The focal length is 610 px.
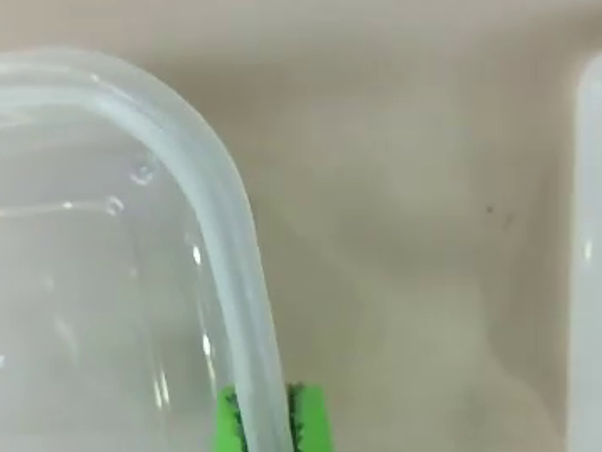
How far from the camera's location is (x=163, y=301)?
0.618ft

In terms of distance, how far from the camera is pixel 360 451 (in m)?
0.225

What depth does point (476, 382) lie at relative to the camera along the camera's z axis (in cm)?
22.0

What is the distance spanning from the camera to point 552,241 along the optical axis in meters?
0.208

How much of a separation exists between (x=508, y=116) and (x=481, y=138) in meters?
0.012

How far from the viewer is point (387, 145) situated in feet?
0.652

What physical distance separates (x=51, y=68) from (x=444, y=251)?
0.143m

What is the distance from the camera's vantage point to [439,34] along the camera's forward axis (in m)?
0.190

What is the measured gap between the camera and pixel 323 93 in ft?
0.635

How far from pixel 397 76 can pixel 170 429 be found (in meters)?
0.142

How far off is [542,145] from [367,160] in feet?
0.203

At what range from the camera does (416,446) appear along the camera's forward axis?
0.741 ft

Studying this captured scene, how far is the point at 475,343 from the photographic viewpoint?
0.217 metres

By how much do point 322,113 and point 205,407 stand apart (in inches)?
4.15

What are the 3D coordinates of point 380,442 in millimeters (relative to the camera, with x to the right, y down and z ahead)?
(32, 83, 225)

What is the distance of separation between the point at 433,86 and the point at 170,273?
0.104m

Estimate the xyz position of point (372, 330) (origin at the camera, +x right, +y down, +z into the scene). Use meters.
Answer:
(0.026, 0.037, 0.215)

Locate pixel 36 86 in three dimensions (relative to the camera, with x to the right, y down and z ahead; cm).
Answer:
(-8.1, -4.5, 17.3)
